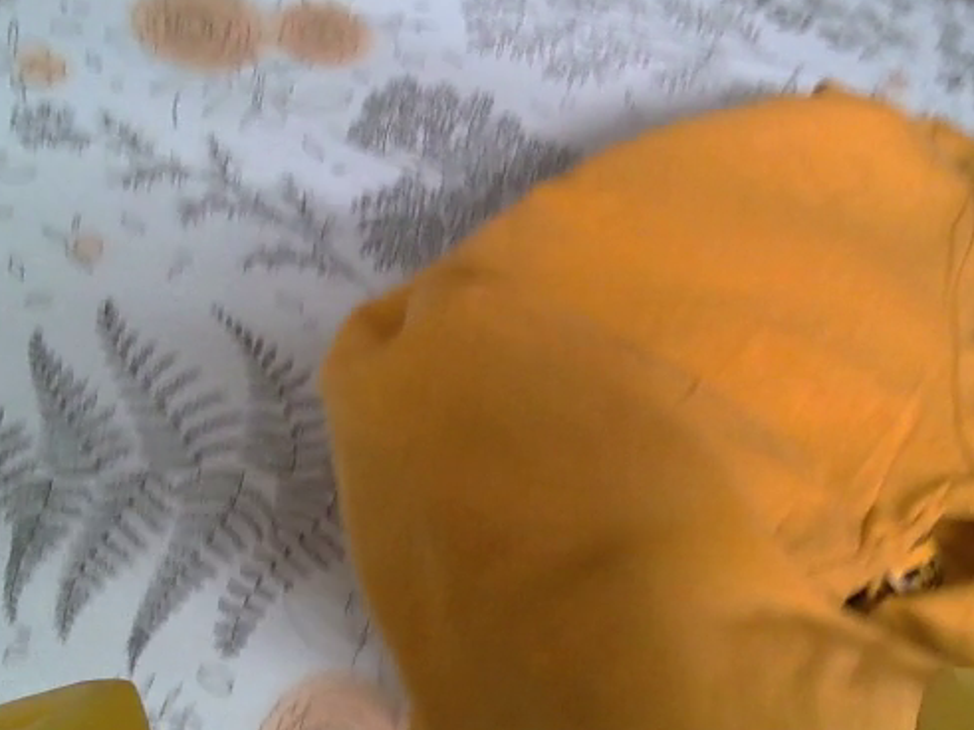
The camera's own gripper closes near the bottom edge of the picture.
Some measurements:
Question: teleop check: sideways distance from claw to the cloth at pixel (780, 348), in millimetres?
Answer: 82 mm right.

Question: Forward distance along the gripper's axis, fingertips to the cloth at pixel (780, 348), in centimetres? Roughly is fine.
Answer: 16 cm.

